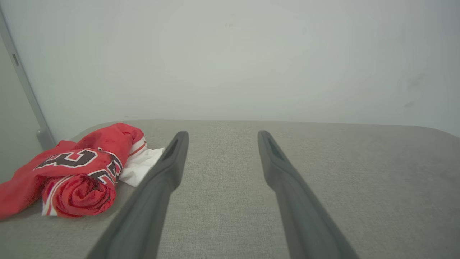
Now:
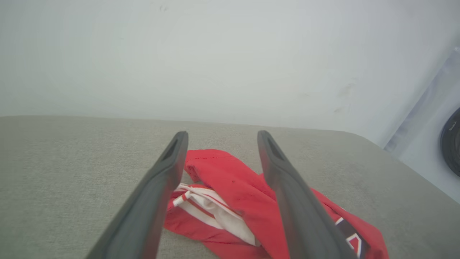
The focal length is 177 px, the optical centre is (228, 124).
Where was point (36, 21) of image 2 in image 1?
[133, 47]
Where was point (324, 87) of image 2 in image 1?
[389, 79]
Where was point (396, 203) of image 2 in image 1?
out of view
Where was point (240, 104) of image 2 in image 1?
[298, 103]
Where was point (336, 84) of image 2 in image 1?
[404, 75]
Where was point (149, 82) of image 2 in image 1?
[216, 89]
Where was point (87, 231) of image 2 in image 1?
[204, 196]
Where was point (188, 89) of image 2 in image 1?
[250, 92]
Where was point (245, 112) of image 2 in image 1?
[303, 110]
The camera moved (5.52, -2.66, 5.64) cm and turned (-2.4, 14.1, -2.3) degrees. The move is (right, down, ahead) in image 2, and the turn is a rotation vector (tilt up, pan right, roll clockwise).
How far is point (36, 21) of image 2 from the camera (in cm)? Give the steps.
In image 1: (133, 47)
Lens distortion: too large to triangulate
Depth ~ 40.0 cm
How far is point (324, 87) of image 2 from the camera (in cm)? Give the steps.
In image 1: (389, 79)
Lens distortion: too large to triangulate
Depth ~ 70.0 cm
